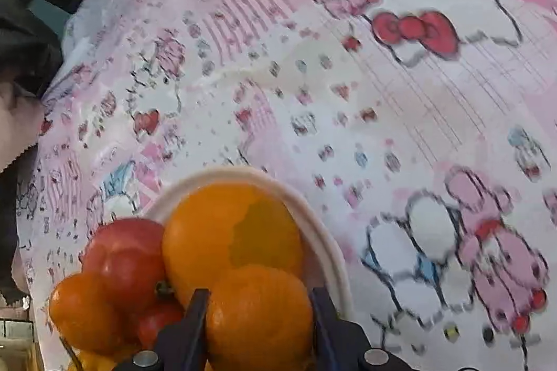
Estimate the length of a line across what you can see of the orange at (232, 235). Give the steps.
Real span ≈ 6.6 cm
Endpoints: (163, 255), (292, 219)
Span in pixels = √((292 - 163)² + (255 - 219)²) = 134 px
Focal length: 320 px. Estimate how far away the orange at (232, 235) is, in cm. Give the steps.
Depth = focal length × real span / span in pixels = 320 × 6.6 / 134 = 15.8 cm
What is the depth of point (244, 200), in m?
0.151
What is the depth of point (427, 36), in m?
0.150
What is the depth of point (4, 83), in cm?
45.8
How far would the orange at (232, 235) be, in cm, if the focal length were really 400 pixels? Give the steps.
Depth = focal length × real span / span in pixels = 400 × 6.6 / 134 = 19.7 cm
